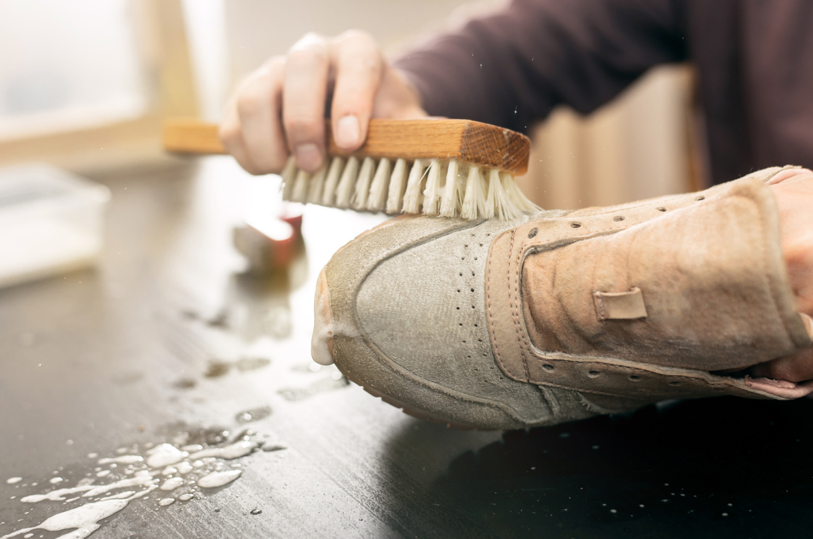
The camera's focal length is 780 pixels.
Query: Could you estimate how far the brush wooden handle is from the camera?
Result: approximately 15.0 inches
